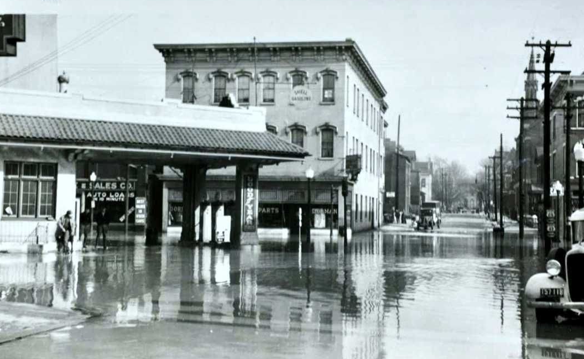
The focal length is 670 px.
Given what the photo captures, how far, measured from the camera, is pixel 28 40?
24.8 metres

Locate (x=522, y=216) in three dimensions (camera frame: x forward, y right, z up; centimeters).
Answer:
(3741, 1289, -207)

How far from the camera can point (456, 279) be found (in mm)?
16960

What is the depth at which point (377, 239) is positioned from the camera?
36.9 metres

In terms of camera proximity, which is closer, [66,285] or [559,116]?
[66,285]

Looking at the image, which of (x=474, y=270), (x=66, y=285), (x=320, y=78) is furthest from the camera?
(x=320, y=78)

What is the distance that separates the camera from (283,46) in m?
37.6

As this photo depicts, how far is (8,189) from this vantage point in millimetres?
23665

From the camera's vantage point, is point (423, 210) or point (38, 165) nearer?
point (38, 165)

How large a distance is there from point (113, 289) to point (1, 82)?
52.7ft

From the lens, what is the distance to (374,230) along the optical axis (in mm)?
49141

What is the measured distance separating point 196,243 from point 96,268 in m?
10.4

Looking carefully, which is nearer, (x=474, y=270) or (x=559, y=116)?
(x=474, y=270)

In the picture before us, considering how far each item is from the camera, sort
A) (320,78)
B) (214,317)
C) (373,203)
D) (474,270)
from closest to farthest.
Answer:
1. (214,317)
2. (474,270)
3. (320,78)
4. (373,203)

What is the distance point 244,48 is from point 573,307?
97.9 feet

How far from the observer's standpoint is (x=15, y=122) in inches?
928

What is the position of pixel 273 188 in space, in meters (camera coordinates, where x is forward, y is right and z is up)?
(41.18, -1.13, -0.54)

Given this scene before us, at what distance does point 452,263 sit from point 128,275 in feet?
34.2

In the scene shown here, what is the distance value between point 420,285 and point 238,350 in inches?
322

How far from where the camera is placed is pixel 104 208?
2870 centimetres

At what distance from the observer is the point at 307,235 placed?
101 ft

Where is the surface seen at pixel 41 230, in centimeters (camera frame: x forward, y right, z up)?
(2407, -890, -183)

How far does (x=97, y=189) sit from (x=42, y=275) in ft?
107
